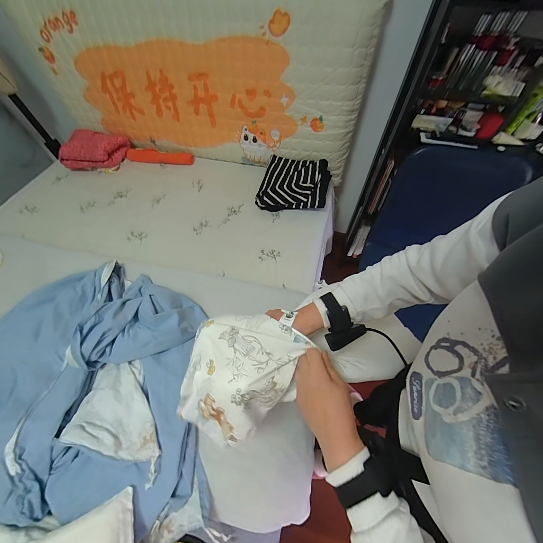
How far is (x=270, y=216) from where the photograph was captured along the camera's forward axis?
1.028 meters

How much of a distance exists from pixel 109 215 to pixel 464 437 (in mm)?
1316

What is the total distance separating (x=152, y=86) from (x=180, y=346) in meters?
1.121

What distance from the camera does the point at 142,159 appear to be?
1.249m

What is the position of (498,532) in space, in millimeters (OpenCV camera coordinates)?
(147, 169, 152)

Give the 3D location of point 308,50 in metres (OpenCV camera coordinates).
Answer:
(0.128, -0.768, 0.812)

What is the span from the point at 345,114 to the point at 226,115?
1.651 feet

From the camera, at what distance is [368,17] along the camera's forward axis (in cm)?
67.1

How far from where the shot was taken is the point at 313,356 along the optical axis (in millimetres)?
371

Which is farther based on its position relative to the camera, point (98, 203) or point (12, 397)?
point (98, 203)

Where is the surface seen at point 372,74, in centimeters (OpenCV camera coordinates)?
(37.9, -73.5, 87.6)

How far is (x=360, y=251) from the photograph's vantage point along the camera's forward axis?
1.410m

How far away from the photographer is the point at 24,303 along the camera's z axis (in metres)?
0.760

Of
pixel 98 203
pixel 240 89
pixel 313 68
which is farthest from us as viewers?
pixel 98 203

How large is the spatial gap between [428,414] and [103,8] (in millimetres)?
1563

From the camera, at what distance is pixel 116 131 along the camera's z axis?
1.266 meters

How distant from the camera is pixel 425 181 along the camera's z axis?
0.847m

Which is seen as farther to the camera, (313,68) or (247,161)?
(247,161)

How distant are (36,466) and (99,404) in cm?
16.6

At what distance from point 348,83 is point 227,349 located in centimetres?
96.8

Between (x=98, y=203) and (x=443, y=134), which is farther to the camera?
(x=98, y=203)

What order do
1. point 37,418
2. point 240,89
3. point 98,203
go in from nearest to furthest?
point 37,418 → point 240,89 → point 98,203

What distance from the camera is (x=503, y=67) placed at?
0.691m
